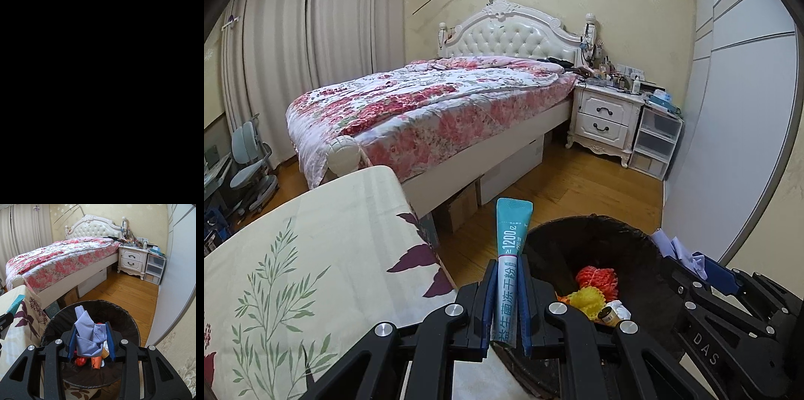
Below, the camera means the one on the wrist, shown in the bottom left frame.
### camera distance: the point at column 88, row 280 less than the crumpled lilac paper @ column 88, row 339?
No

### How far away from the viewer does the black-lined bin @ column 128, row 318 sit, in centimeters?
Estimated at 26.9 cm.

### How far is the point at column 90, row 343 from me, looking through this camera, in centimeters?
Looks like 9.3 cm.

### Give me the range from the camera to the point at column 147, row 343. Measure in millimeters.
The point at column 147, row 343 sits about 654 mm away.

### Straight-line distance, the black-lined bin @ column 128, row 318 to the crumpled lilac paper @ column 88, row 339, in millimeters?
Roughly 201 mm in a straight line.

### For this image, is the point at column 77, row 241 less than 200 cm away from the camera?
Yes

